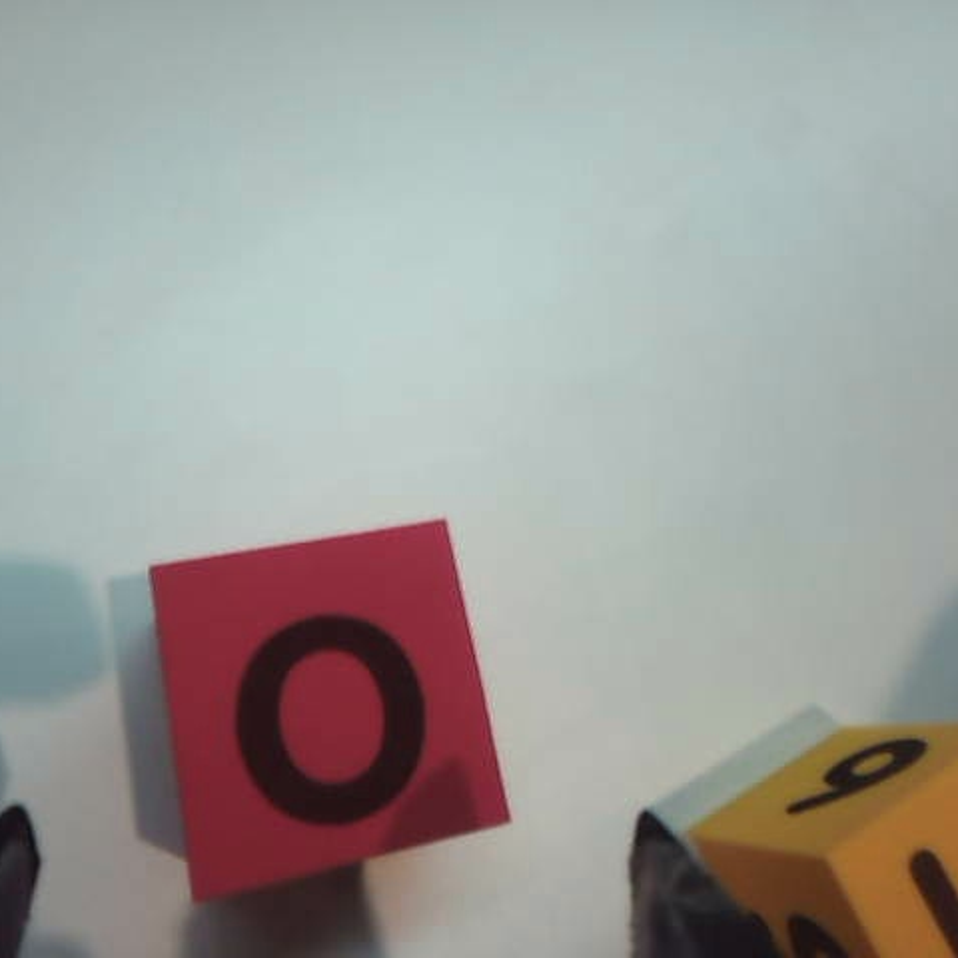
Q1. Estimate how far from the lens the block near column 332, row 739 is. A rough figure will do. Spell it out.
A1. six inches

